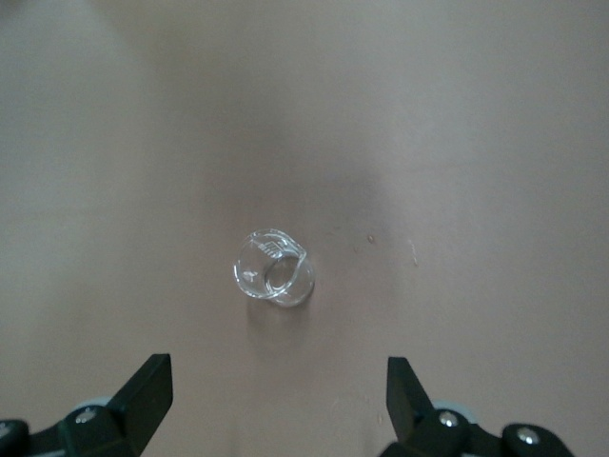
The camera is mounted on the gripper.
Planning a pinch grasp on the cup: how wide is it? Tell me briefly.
Measured across, the cup comes to 7.0 cm.
